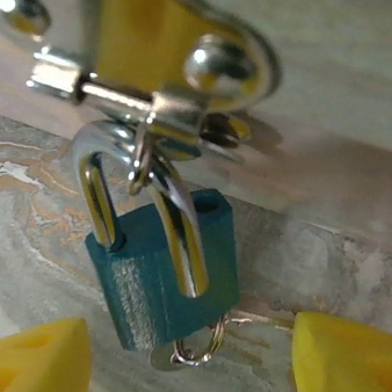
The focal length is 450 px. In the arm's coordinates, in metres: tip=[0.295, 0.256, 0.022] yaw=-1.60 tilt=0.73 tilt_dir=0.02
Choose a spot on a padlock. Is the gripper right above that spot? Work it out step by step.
Padlock: at (162, 276)
Spot straight below the gripper: (192, 337)
Offset right in the image ~ -0.005 m
Offset up in the image ~ 0.012 m
Image right, in the arm's axes = (cos(yaw), sin(yaw)) = (cos(-1.60), sin(-1.60)) = (-0.029, -1.000)
Image up, in the arm's axes = (-sin(yaw), cos(yaw)) = (1.000, -0.029)
Move = offset right * image right + offset up * image up = -0.005 * (-0.029, -1.000) + 0.012 * (1.000, -0.029) = (0.012, 0.005) m
Target = tip + move = (0.295, 0.256) + (0.012, 0.005) = (0.307, 0.261) m
Distance to move = sqrt(0.012**2 + 0.005**2) = 0.013 m
Lined up (within 0.02 m)? 0.013 < 0.02, so yes
